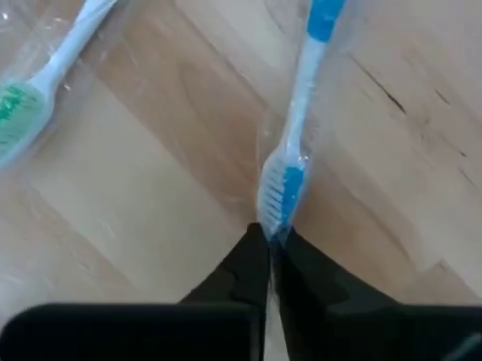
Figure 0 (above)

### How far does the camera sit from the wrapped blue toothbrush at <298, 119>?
10.7 centimeters

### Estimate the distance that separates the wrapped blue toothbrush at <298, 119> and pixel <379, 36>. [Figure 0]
3.7 centimeters

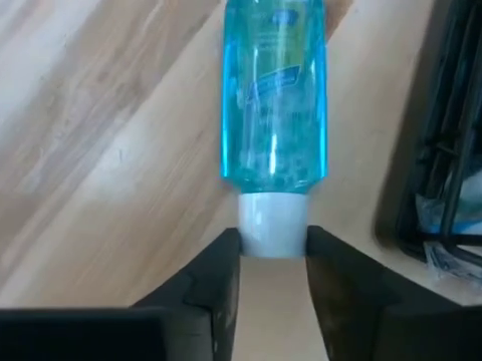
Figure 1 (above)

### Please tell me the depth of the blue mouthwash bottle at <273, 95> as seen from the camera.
9.5 centimeters

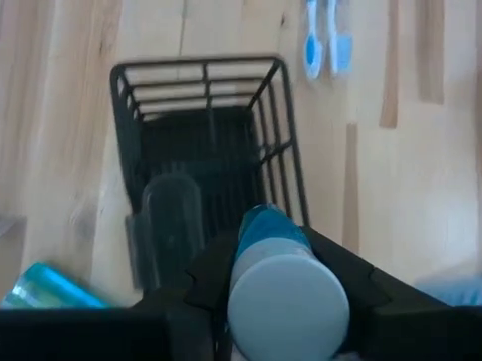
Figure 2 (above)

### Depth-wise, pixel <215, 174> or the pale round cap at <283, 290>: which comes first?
the pale round cap at <283, 290>

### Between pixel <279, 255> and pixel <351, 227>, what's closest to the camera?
pixel <279, 255>

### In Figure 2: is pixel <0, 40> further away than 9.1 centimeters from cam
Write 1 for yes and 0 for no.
1

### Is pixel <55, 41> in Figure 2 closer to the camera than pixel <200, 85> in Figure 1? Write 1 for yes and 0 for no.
0

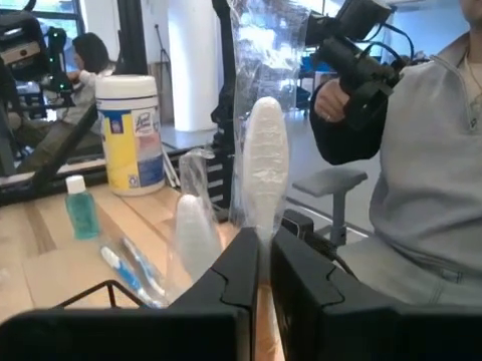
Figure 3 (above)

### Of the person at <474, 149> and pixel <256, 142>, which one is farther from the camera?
the person at <474, 149>

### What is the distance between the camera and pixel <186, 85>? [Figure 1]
11.2 centimeters

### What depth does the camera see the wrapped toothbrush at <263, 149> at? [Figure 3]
10.0 centimeters

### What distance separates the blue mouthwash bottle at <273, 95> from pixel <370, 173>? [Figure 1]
4.9 centimeters

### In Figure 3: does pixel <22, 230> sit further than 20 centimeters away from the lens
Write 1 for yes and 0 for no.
1

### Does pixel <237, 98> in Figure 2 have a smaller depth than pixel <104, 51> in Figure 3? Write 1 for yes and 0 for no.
1

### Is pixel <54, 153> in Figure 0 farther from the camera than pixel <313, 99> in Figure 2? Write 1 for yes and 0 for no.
0

